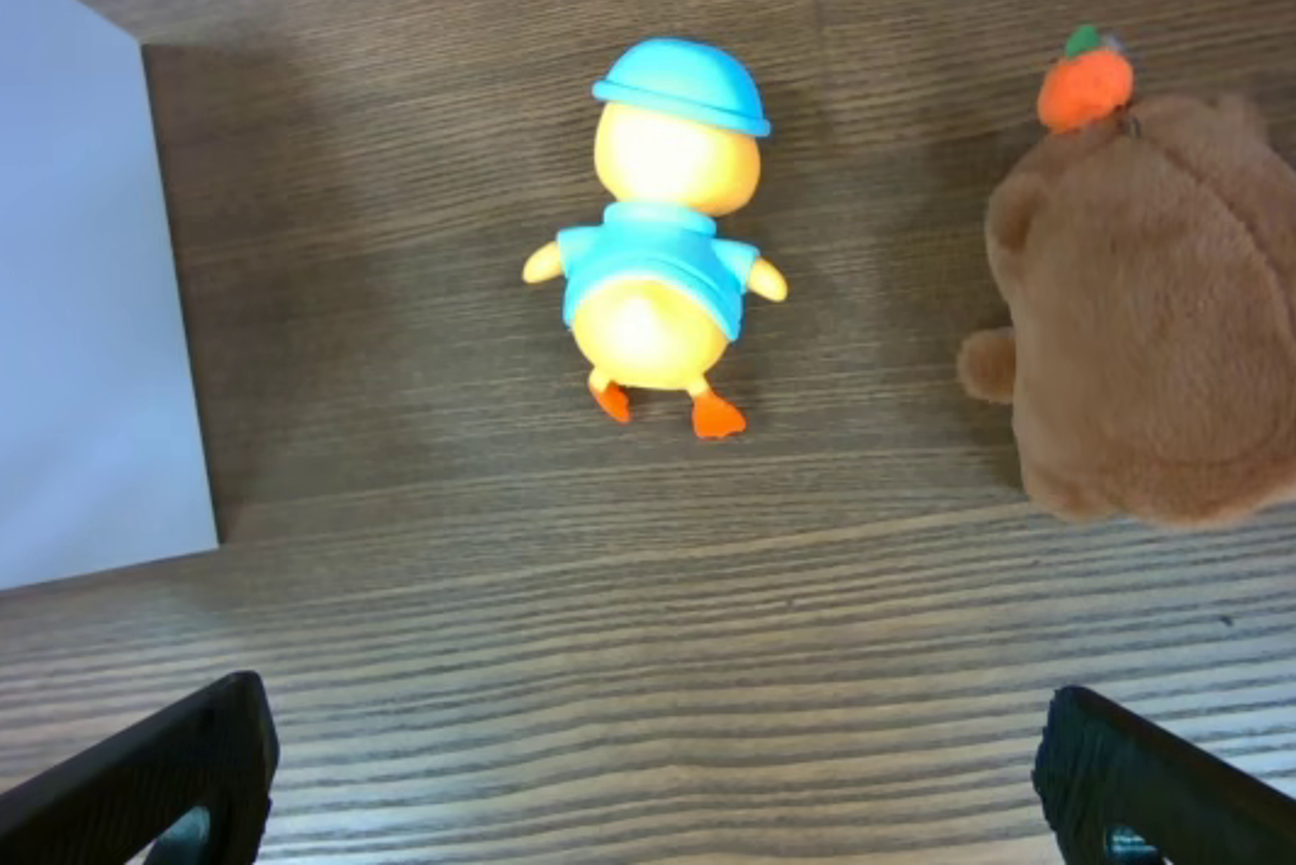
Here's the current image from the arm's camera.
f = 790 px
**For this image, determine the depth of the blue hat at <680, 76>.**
22.3cm.

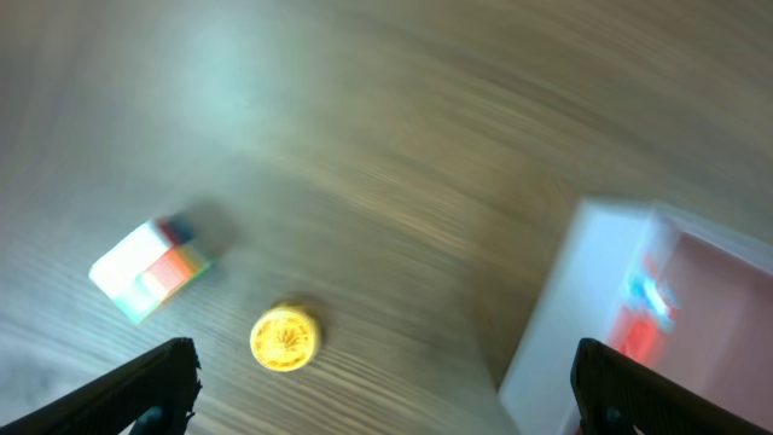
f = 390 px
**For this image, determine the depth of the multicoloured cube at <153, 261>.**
27.3cm.

